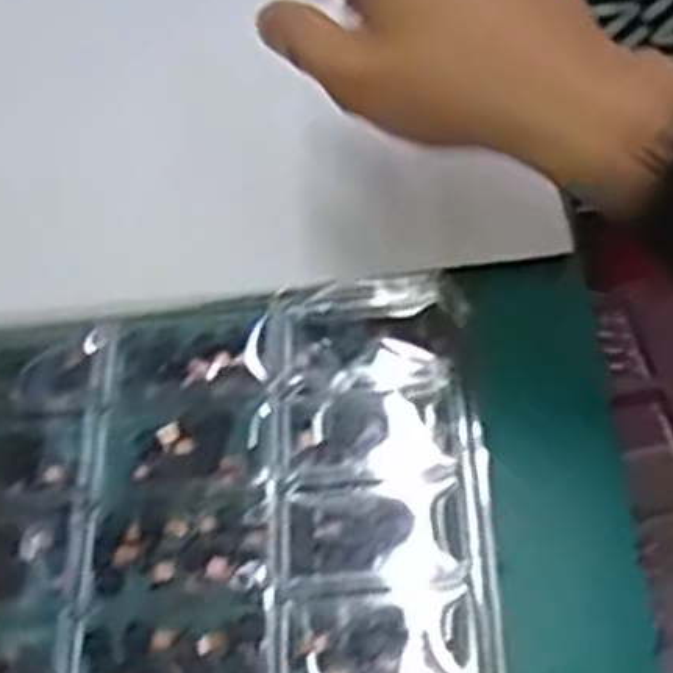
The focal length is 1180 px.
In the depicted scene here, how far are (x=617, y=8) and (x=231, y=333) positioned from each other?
1.715ft

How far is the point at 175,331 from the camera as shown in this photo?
1.507 ft

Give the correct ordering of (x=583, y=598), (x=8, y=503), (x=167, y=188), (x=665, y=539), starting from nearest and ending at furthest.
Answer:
1. (x=583, y=598)
2. (x=8, y=503)
3. (x=167, y=188)
4. (x=665, y=539)

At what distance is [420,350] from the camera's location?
439 millimetres

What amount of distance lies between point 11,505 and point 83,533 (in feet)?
0.103

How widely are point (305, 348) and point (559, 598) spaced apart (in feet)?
0.453

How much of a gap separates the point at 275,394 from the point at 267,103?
0.165 metres

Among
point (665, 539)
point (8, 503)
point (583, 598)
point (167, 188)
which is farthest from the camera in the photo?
point (665, 539)

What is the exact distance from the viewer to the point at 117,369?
0.452 metres

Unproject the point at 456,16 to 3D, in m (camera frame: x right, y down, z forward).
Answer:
(0.038, -0.100, 0.377)

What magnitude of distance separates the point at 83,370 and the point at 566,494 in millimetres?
188

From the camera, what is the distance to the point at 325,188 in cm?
51.8

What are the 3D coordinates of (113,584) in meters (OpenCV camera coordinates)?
(-0.074, 0.083, 0.396)

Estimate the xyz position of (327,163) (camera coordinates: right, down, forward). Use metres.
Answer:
(-0.004, -0.075, 0.525)

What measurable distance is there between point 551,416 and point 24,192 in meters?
0.251

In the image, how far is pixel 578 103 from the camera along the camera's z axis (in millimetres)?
366

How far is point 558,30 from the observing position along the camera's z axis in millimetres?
380

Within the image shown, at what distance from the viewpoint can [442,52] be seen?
378 mm

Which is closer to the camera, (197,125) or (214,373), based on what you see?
(214,373)

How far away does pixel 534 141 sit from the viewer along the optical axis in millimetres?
368

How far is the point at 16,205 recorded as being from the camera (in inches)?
20.55

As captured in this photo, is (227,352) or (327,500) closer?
(327,500)

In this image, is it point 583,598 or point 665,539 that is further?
point 665,539
